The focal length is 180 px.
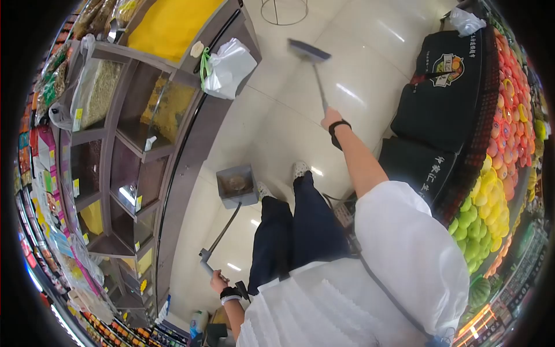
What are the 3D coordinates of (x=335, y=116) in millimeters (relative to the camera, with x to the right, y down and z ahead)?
(152, -194, 510)

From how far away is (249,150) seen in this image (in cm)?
125.8

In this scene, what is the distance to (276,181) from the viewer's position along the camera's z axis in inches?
52.02

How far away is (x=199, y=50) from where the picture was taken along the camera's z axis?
0.399 meters

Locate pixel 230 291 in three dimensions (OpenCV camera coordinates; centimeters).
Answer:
(-18.8, 37.3, 48.6)

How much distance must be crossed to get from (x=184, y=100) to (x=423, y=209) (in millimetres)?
902

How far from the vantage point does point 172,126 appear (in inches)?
27.70

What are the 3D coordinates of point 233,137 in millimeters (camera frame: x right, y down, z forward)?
(-374, -296, 1208)

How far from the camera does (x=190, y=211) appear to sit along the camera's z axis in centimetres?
132.3

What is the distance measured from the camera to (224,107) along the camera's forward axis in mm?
1092

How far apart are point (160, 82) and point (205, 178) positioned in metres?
0.781

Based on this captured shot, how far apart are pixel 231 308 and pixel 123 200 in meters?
0.689

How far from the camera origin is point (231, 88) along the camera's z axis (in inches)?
26.59

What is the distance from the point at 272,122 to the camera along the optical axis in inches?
48.68

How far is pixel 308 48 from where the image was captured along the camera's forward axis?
1050 mm

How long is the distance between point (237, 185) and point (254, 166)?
0.184 metres

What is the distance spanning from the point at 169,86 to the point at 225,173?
2.258ft
